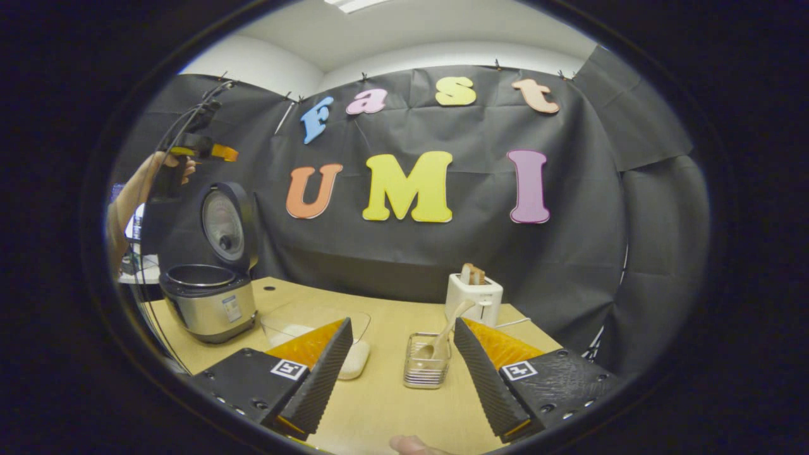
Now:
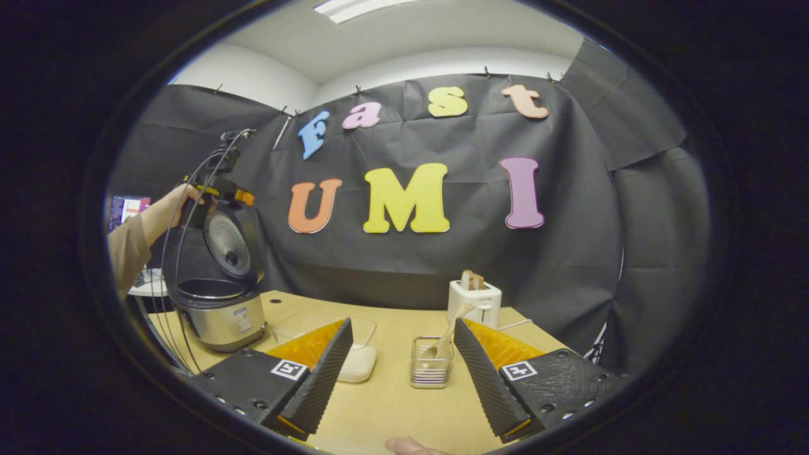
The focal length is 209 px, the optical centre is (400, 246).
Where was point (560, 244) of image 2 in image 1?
[564, 241]
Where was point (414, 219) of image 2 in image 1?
[415, 208]
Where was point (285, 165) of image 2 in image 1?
[286, 150]
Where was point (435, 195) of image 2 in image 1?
[438, 184]
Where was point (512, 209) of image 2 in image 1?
[517, 203]
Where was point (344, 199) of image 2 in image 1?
[344, 184]
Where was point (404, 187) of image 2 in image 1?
[407, 174]
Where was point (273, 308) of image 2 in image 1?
[266, 295]
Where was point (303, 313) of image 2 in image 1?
[296, 302]
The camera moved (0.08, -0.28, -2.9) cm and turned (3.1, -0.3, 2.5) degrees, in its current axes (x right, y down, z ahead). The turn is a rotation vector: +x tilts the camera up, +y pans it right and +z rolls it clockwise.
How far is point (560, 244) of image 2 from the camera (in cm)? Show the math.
In image 1: (564, 241)
Lens distortion: too large to triangulate
Depth by eye ≈ 63.1 cm
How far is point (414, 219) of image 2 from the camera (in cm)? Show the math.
In image 1: (415, 208)
Lens distortion: small
Corrected for the turn = (415, 208) rotated by (-3.1, 0.3, -2.5) degrees = (415, 219)
Shift in x = 415 - 414 = 1 px, too small to triangulate
Depth by eye ≈ 79.9 cm
